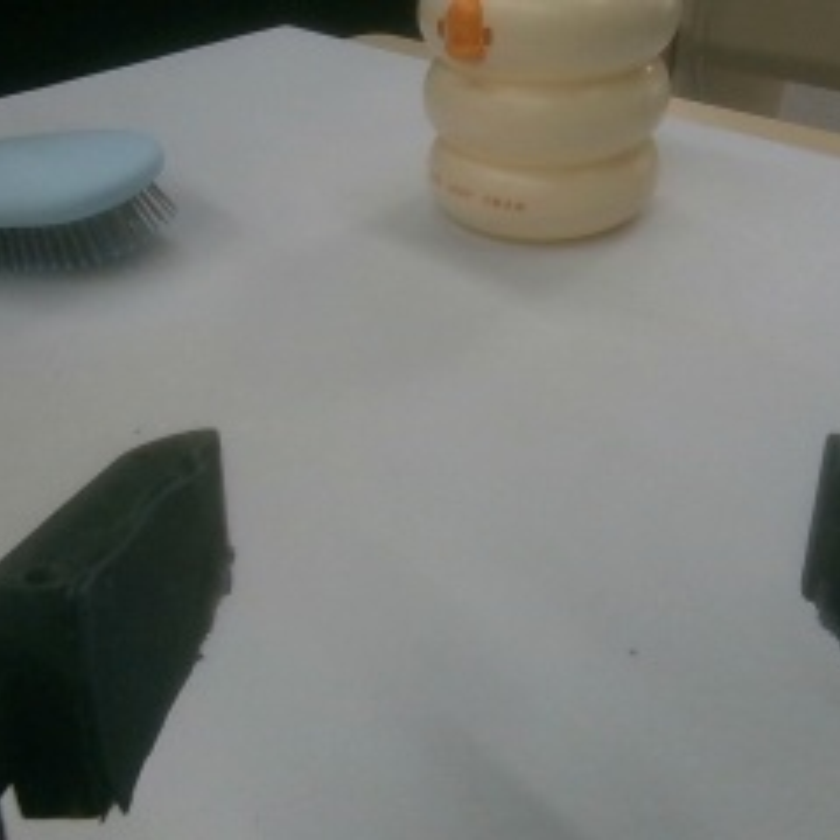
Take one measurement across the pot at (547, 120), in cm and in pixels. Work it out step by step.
Actual span ≈ 9.3 cm
Edge pixels: (432, 120), (659, 120)
Apparent span = 659 - 432 = 227 px
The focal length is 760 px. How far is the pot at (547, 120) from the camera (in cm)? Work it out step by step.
Distance from the camera = focal length · actual span / apparent span = 760 · 9.3 / 227 = 31.1 cm
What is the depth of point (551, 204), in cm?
31.3
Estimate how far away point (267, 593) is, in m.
0.19
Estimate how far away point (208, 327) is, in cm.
28.9
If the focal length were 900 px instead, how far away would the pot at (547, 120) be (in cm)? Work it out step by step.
Distance from the camera = focal length · actual span / apparent span = 900 · 9.3 / 227 = 36.9 cm
